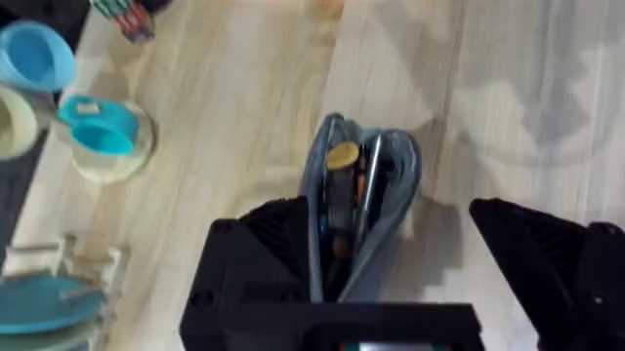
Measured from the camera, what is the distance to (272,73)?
1.343 feet

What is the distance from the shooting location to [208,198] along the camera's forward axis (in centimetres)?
39.3

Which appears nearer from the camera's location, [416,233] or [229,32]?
[416,233]

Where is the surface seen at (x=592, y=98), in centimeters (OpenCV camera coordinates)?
(29.3, -8.3, 36.9)

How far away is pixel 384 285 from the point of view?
36.1 cm

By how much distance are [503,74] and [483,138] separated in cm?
7.5

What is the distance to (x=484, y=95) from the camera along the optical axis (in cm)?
38.1

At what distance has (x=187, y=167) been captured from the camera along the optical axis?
401 millimetres

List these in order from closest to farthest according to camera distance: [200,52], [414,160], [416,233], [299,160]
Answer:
[414,160] < [416,233] < [299,160] < [200,52]

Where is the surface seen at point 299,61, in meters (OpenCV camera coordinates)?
(-0.012, -0.135, 0.409)

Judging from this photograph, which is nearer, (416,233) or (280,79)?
(416,233)

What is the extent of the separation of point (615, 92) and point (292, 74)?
34.0 cm

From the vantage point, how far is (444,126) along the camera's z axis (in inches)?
14.95

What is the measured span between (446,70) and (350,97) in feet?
0.358

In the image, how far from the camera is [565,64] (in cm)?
37.8

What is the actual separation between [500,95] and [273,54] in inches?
9.99

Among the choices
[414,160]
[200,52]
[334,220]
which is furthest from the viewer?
[200,52]

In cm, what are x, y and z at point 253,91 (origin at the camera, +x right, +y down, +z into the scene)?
(-6.5, -10.1, 40.8)

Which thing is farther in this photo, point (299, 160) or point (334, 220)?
point (299, 160)

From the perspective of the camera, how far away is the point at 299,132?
39.5 cm

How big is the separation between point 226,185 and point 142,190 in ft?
0.319

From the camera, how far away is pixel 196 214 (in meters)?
0.391

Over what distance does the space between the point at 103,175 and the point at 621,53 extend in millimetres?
576
